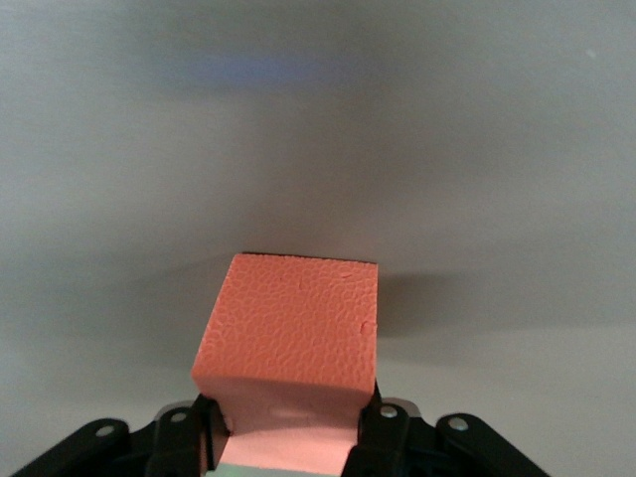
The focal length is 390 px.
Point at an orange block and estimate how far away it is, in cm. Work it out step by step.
Location: (285, 360)
Endpoints: (198, 352), (374, 371)
Size in pixels = √((374 − 198)² + (371 − 352)²) = 177 px
Actual size ≈ 5.8 cm
Distance = focal length × actual size / size in pixels = 390 × 5.8 / 177 = 12.8 cm
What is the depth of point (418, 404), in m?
0.230
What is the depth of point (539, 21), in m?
0.110
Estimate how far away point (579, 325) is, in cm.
17.7
